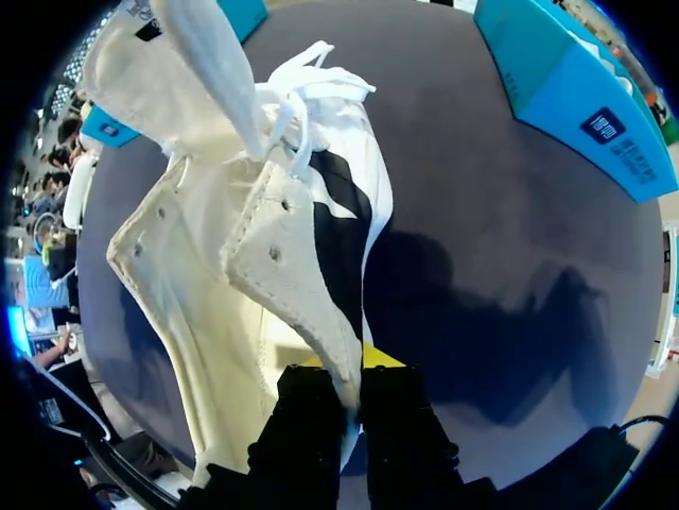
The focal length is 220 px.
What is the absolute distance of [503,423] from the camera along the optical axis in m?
0.155

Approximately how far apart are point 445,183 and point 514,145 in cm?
10.4

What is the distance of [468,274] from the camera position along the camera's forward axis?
0.167 meters

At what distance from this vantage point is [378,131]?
178 mm

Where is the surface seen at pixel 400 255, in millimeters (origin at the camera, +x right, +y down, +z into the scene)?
(36, -5, 174)

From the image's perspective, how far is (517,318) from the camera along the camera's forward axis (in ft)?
0.527

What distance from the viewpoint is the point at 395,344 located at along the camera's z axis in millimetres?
172

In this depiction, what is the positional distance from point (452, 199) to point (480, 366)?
0.493ft

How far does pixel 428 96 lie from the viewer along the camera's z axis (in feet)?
0.574

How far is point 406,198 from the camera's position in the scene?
17.5cm

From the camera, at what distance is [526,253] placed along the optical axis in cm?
16.2

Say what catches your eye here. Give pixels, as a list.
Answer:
- white shoe (245, 244)

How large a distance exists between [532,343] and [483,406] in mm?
78

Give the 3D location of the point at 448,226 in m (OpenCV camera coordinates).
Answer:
(0.077, -0.028, 0.170)

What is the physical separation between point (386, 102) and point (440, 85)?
0.234 ft
